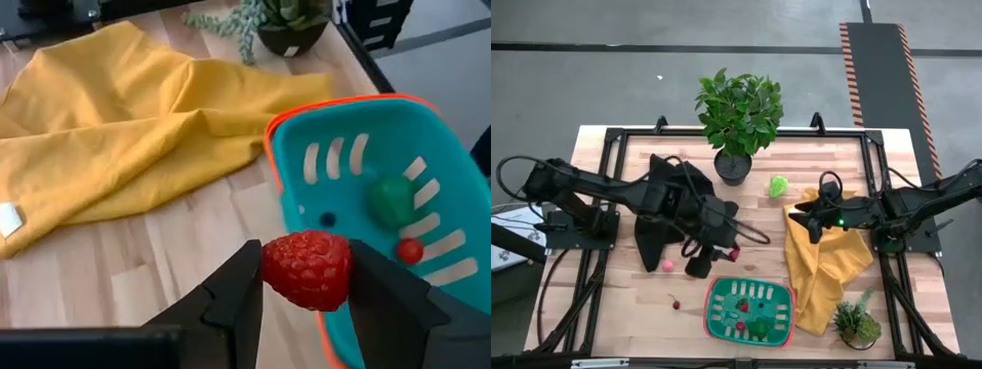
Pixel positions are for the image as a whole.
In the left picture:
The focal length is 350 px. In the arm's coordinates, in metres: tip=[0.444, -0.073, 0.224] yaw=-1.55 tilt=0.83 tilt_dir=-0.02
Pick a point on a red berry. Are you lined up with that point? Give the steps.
Red berry: at (306, 268)
Going straight down, the gripper lands at: (310, 258)
Offset right in the image ~ -0.003 m
Offset up in the image ~ -0.007 m
Image right, in the arm's axes = (cos(yaw), sin(yaw)) = (cos(-1.55), sin(-1.55)) = (0.021, -1.000)
Image up, in the arm's axes = (-sin(yaw), cos(yaw)) = (1.000, 0.021)
Move = offset right * image right + offset up * image up = -0.003 * (0.021, -1.000) + (-0.007) * (1.000, 0.021) = (-0.007, 0.003) m
Goal = tip + move = (0.444, -0.073) + (-0.007, 0.003) = (0.437, -0.070) m
Distance to move = sqrt((-0.007)**2 + 0.003**2) = 0.008 m
Lined up (within 0.02 m)? 0.008 < 0.02, so yes
